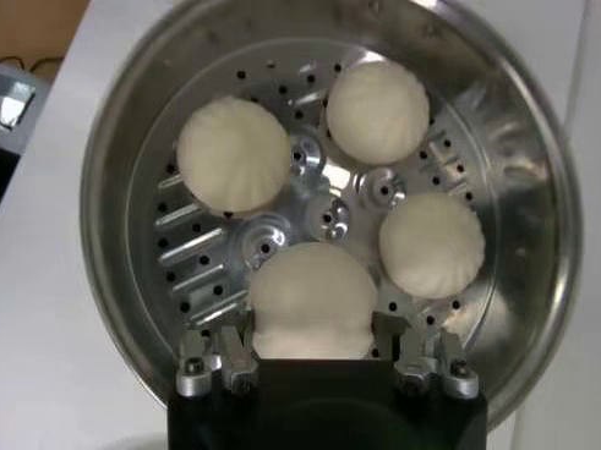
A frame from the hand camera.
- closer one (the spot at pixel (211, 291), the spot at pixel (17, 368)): the spot at pixel (211, 291)
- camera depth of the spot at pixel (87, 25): 43.6 centimetres
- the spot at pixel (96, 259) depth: 21.9 centimetres
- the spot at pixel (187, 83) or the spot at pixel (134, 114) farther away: the spot at pixel (187, 83)
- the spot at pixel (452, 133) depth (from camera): 30.5 centimetres
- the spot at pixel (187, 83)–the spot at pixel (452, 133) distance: 19.8 centimetres
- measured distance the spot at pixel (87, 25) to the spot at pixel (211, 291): 35.3 centimetres
